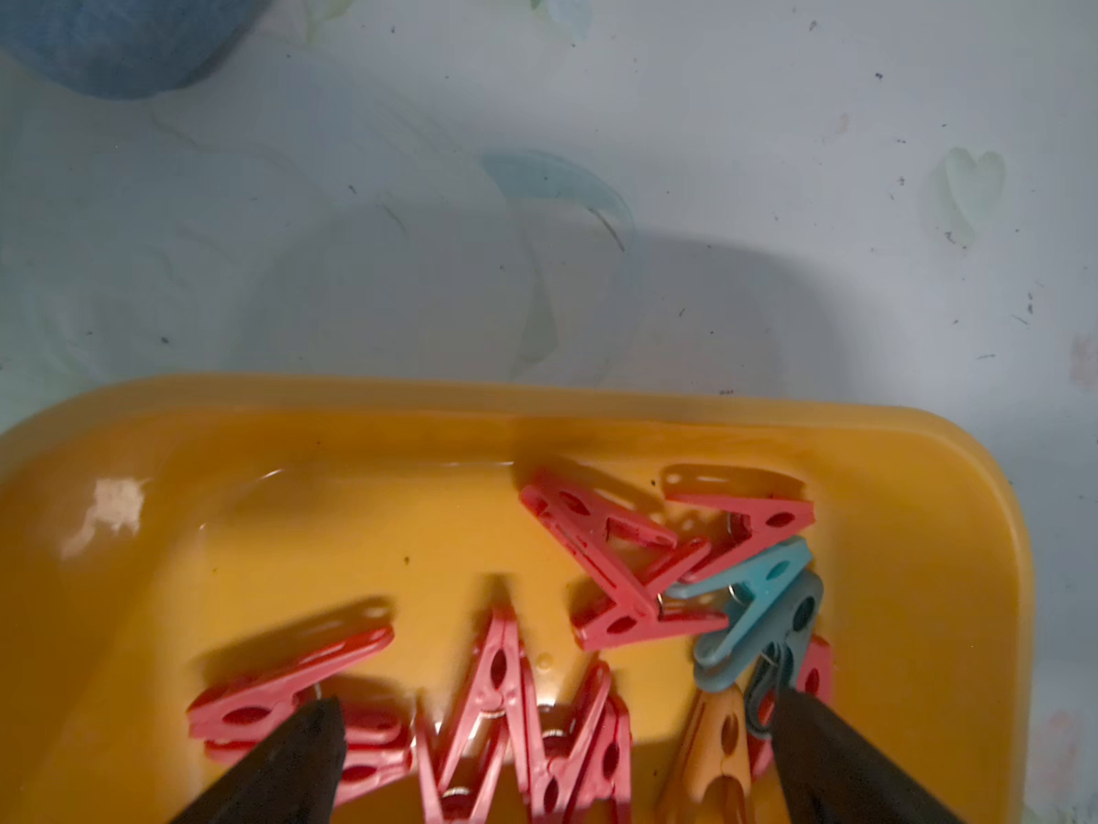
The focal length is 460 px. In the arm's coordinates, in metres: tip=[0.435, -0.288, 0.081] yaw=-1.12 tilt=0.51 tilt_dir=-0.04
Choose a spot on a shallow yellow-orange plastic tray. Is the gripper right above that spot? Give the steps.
Shallow yellow-orange plastic tray: at (331, 513)
Where the gripper would land: (510, 593)
Error right in the image ≈ -0.055 m
Error up in the image ≈ 0.029 m
Image right, in the arm's axes = (cos(yaw), sin(yaw)) = (cos(-1.12), sin(-1.12)) = (0.436, -0.900)
Image up, in the arm's axes = (-sin(yaw), cos(yaw)) = (0.900, 0.436)
Move = error right × image right + error up × image up = -0.055 × (0.436, -0.900) + 0.029 × (0.900, 0.436) = (0.002, 0.062) m
Goal = tip + move = (0.435, -0.288) + (0.002, 0.062) = (0.437, -0.226) m
Distance to move = √(0.002² + 0.062²) = 0.062 m
Lined up (within 0.02 m)? 0.062 ≥ 0.02, so no
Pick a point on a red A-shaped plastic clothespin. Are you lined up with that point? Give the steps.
Red A-shaped plastic clothespin: at (582, 519)
Where the gripper would land: (510, 593)
Error right in the image ≈ 0.022 m
Error up in the image ≈ 0.025 m
Image right, in the arm's axes = (cos(yaw), sin(yaw)) = (cos(-1.12), sin(-1.12)) = (0.436, -0.900)
Image up, in the arm's axes = (-sin(yaw), cos(yaw)) = (0.900, 0.436)
Move = error right × image right + error up × image up = 0.022 × (0.436, -0.900) + 0.025 × (0.900, 0.436) = (0.032, -0.009) m
Goal = tip + move = (0.435, -0.288) + (0.032, -0.009) = (0.467, -0.297) m
Distance to move = √(0.032² + (-0.009)²) = 0.033 m
Lined up (within 0.02 m)? 0.033 ≥ 0.02, so no
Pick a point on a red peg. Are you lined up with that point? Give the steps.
Red peg: at (235, 713)
Where the gripper would land: (510, 593)
Error right in the image ≈ -0.081 m
Error up in the image ≈ -0.024 m
Image right, in the arm's axes = (cos(yaw), sin(yaw)) = (cos(-1.12), sin(-1.12)) = (0.436, -0.900)
Image up, in the arm's axes = (-sin(yaw), cos(yaw)) = (0.900, 0.436)
Move = error right × image right + error up × image up = -0.081 × (0.436, -0.900) + (-0.024) × (0.900, 0.436) = (-0.057, 0.062) m
Goal = tip + move = (0.435, -0.288) + (-0.057, 0.062) = (0.378, -0.226) m
Distance to move = √((-0.057)² + 0.062²) = 0.084 m
Lined up (within 0.02 m)? 0.084 ≥ 0.02, so no
